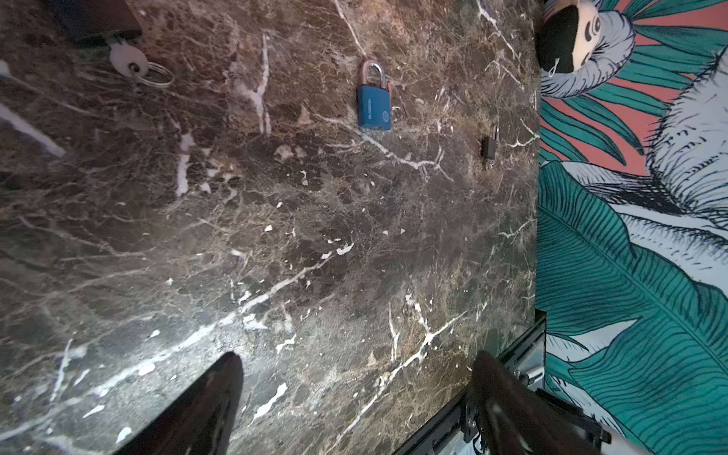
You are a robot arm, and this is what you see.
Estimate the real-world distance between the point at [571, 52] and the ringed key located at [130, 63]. 68.2 centimeters
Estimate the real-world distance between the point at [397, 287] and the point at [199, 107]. 25.0 centimeters
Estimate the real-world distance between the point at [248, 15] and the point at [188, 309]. 20.2 centimeters
